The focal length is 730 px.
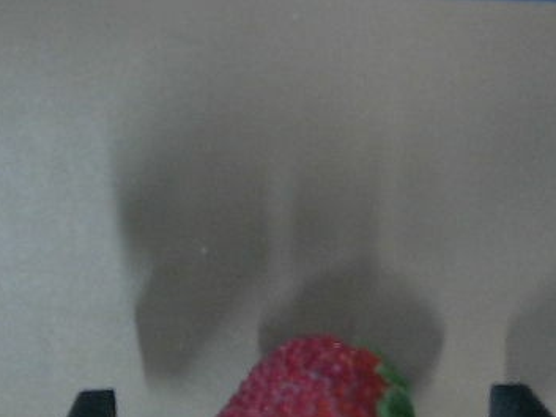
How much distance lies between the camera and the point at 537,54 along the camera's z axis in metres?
0.135

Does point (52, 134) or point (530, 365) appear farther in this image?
point (530, 365)

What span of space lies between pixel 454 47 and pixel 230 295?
0.066 m

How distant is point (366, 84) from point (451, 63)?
16 millimetres

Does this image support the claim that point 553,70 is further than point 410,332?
No

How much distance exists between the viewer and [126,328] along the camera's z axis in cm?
15.6

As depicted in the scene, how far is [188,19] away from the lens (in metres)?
0.132

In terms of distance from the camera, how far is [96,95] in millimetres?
137

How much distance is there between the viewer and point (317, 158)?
0.466 feet

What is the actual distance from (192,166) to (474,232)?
0.058 meters

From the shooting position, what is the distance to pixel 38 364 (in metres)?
0.160

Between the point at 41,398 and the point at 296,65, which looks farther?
the point at 41,398

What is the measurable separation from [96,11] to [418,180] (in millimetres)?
69

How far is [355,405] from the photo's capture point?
14.1cm

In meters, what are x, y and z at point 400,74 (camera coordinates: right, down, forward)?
(0.023, -0.025, 0.136)

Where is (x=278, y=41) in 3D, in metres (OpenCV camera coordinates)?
(0.000, -0.031, 0.133)

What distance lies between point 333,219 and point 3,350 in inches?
3.02

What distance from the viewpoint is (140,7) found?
0.131 meters

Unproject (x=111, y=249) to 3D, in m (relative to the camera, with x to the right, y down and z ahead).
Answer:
(-0.034, 0.008, 0.149)

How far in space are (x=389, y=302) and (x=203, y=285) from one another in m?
0.039

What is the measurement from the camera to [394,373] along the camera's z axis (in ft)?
0.502
